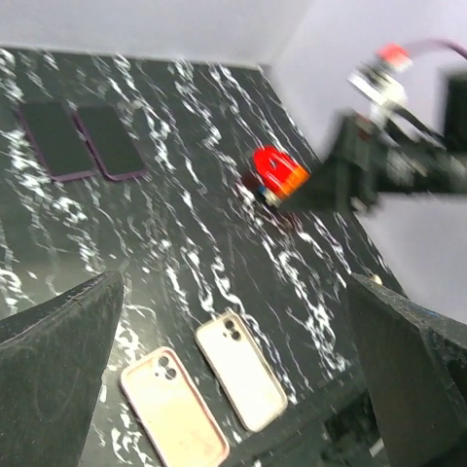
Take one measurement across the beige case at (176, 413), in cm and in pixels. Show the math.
Actual size ≈ 7.5 cm
Opposite edges: (147, 431), (201, 399)
Size in pixels = √((201 − 147)² + (431 − 399)²) = 63 px
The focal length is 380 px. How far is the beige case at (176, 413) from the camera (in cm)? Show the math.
Depth = focal length × actual size / size in pixels = 380 × 7.5 / 63 = 45.2 cm
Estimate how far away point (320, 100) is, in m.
0.89
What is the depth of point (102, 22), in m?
0.68
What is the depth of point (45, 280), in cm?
46.8
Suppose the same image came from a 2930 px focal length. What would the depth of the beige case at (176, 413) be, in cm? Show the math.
Depth = focal length × actual size / size in pixels = 2930 × 7.5 / 63 = 348.8 cm
